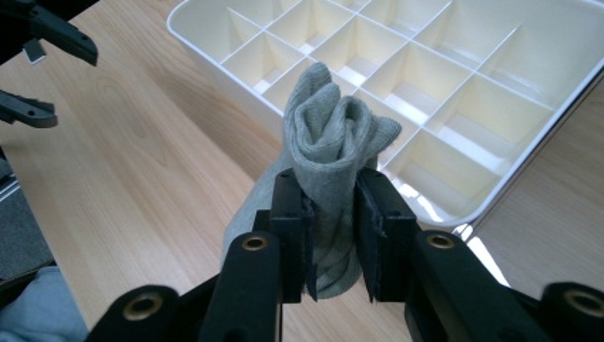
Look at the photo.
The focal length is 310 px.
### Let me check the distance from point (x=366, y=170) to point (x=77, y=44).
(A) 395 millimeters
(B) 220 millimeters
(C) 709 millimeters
B

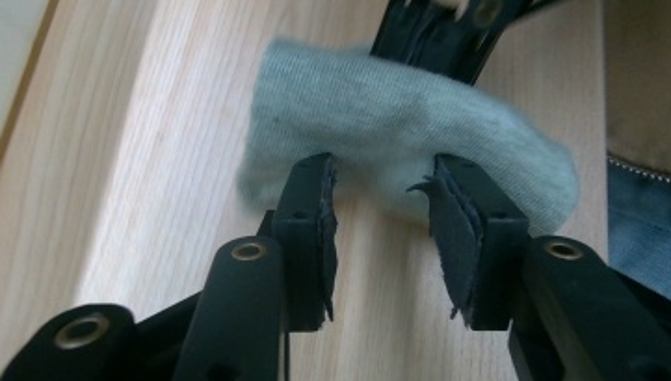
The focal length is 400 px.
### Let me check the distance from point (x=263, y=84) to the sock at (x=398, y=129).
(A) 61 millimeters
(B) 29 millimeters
B

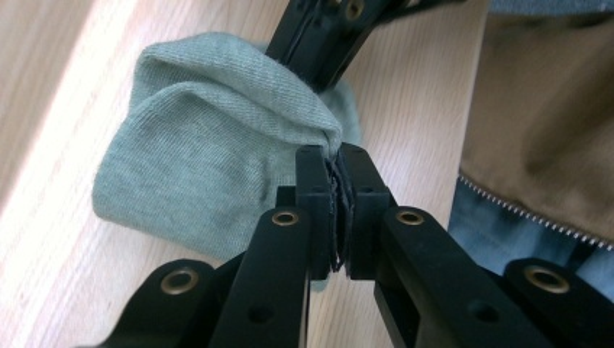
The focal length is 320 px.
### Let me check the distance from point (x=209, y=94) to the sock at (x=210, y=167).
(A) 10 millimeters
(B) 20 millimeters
B

